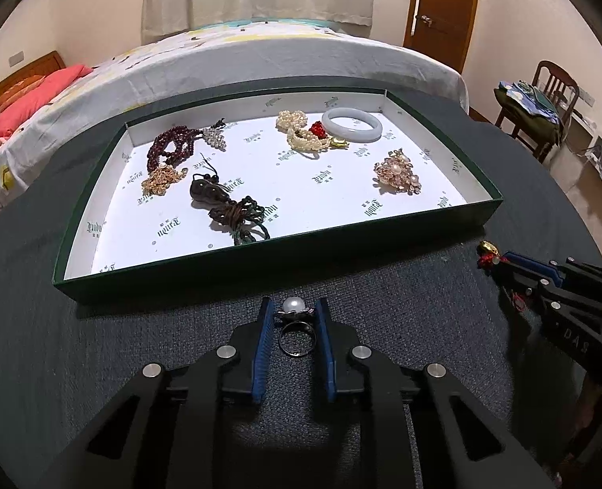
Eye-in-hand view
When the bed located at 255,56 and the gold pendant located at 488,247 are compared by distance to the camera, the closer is the gold pendant.
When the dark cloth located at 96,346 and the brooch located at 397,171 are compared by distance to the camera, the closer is the dark cloth.
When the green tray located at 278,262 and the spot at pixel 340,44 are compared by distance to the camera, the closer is the green tray located at 278,262.
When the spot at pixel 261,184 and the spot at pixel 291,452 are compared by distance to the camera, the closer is the spot at pixel 291,452.
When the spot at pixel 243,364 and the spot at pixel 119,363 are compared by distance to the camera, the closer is the spot at pixel 243,364.
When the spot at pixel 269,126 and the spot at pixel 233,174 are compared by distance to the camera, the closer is the spot at pixel 233,174.
